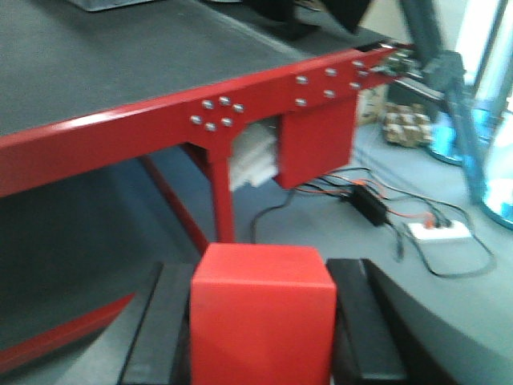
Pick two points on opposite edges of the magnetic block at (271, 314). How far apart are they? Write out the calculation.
Actual span: about 3.5 cm
Edges: (190, 313), (335, 316)
Apparent span = sqrt((335 - 190)^2 + (316 - 313)^2) = 145 px
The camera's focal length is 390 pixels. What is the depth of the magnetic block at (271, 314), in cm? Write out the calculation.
Depth = focal length * actual span / apparent span = 390 * 3.5 / 145 = 9.4 cm
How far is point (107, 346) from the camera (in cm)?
8.1
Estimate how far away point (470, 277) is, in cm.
136.1
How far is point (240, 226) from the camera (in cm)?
154.0
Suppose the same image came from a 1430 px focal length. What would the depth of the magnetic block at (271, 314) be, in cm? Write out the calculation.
Depth = focal length * actual span / apparent span = 1430 * 3.5 / 145 = 34.5 cm
